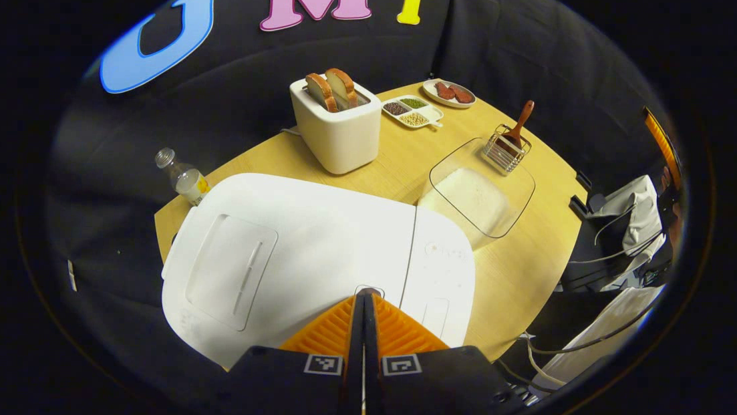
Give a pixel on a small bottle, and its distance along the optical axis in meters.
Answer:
(185, 178), 0.290 meters

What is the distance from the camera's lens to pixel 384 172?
1.464 ft

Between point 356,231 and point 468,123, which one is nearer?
point 356,231

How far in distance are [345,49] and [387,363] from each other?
0.744 meters

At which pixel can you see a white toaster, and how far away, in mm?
[336, 123], 312 mm

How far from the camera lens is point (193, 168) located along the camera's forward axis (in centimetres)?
30.8

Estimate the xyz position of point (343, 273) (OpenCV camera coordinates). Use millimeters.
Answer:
(-19, 57, 154)

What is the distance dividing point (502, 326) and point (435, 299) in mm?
301

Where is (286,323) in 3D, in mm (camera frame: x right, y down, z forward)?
(-58, 96, 126)

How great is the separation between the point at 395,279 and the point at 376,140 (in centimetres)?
32.8

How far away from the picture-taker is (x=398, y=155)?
473 millimetres

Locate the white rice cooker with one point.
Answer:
[306, 240]

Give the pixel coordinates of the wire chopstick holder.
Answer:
(505,152)

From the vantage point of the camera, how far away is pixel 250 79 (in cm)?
38.0

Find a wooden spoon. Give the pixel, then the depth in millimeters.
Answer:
(526,112), 369 millimeters

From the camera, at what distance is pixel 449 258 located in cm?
16.6

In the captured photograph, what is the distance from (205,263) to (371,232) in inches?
6.06

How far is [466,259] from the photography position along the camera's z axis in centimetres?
16.6

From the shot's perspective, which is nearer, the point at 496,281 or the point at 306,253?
the point at 306,253

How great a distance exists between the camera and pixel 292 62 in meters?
0.418

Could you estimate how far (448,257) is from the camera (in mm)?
166

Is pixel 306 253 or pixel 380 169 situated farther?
pixel 380 169
